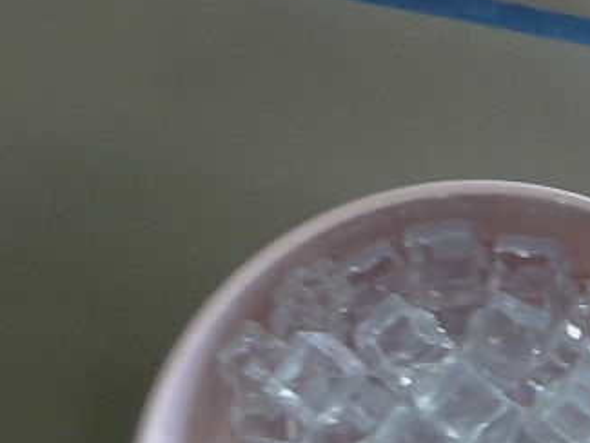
Prompt: How far is point (209, 109) from me, looking through this camera?
a. 32.8 cm b. 17.8 cm c. 9.6 cm
Response: a. 32.8 cm

Prompt: Depth estimate for point (543, 260), please.
a. 17.5 cm b. 28.1 cm
Response: b. 28.1 cm

Prompt: please estimate depth for point (131, 126)
a. 33.0 cm b. 20.1 cm
Response: a. 33.0 cm

Prompt: What's the range from the camera to point (371, 431)?
a. 12.4 cm b. 27.6 cm c. 8.3 cm d. 18.5 cm
Response: b. 27.6 cm

Prompt: Point (442, 88) and point (418, 138): distance?
a. 16.5 cm b. 2.2 cm c. 4.2 cm d. 8.4 cm
Response: b. 2.2 cm

Prompt: How far from the camera would you say point (418, 138) is?
a. 32.6 cm b. 66.9 cm
Response: a. 32.6 cm

Prompt: Check: point (442, 88) nearer than 18 cm to camera?
a. Yes b. No
Response: b. No

